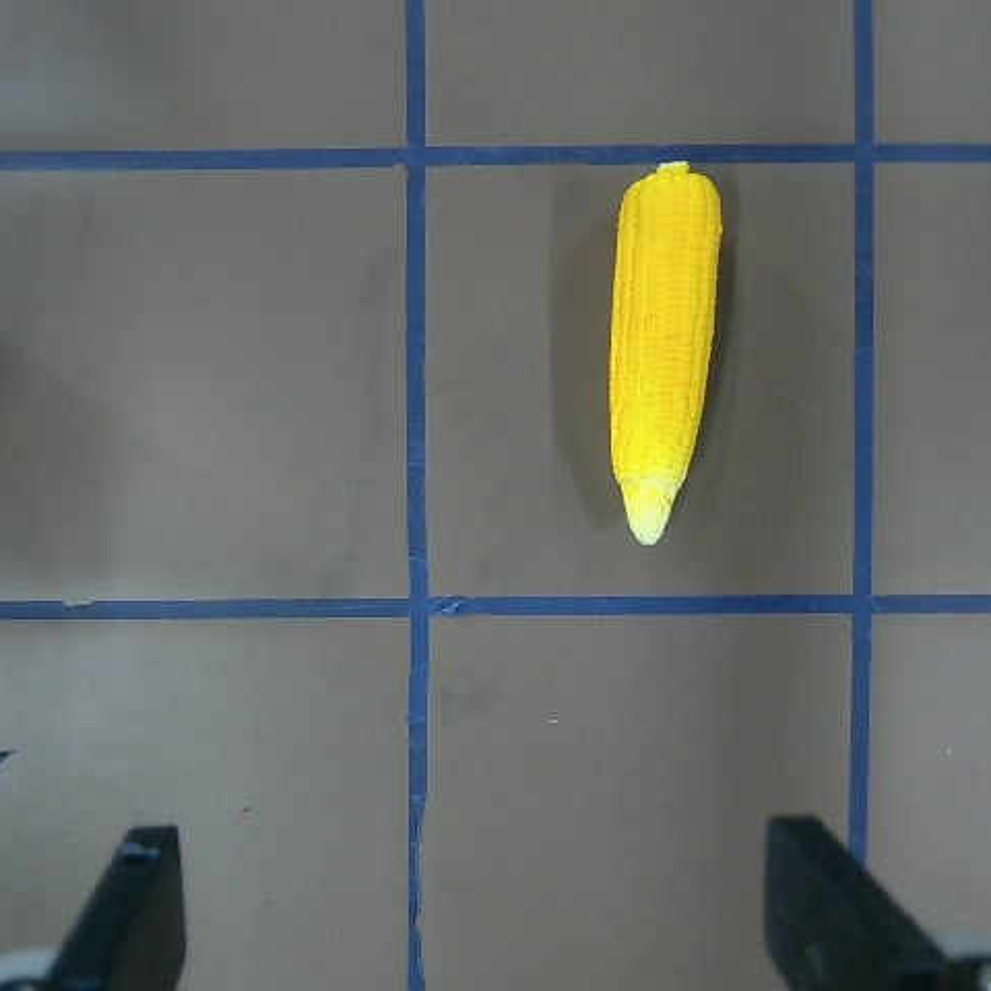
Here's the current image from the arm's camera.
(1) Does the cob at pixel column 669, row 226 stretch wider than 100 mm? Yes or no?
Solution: No.
